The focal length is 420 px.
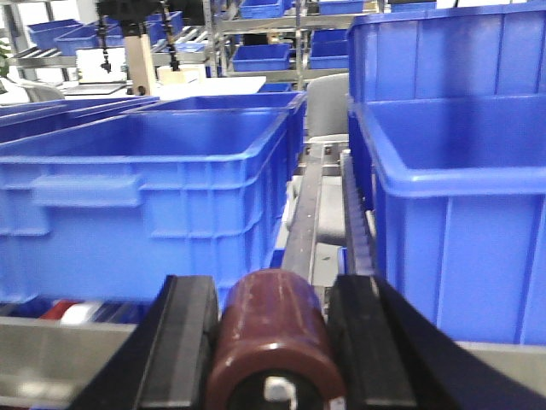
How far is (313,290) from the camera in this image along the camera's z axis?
0.12 metres

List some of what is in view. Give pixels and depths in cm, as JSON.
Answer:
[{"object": "blue plastic bin", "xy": [144, 213], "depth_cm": 40.5}, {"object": "stubby dark brown-black cylindrical capacitor", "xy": [273, 349], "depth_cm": 9.0}, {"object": "grey roller rail", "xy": [353, 217], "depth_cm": 71.5}]

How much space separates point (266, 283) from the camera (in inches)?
4.57

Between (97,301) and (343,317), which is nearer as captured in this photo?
(343,317)

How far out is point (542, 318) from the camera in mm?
344

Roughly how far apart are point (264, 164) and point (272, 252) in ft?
0.45

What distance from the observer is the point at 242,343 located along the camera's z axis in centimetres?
9.2

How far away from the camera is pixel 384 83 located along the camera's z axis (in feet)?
2.36

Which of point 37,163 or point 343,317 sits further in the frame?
point 37,163

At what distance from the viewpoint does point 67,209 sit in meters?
0.41

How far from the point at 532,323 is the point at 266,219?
0.920ft

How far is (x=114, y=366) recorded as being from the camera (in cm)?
7.9

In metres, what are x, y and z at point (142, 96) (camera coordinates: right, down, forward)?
(-0.368, -0.273, 1.221)

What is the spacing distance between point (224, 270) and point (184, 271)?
0.128ft

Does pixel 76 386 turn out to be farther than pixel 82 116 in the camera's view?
No

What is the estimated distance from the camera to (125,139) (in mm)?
784

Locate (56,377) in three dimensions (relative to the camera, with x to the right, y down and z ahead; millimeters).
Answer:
(-195, 170, 390)

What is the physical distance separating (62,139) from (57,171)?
0.25 m
